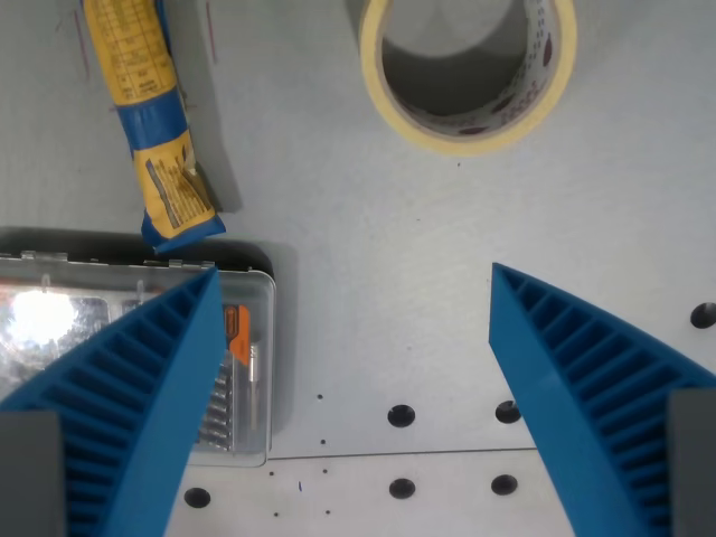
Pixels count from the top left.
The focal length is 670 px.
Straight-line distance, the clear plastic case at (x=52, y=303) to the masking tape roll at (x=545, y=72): 28.6 cm.
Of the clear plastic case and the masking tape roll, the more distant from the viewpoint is the clear plastic case.
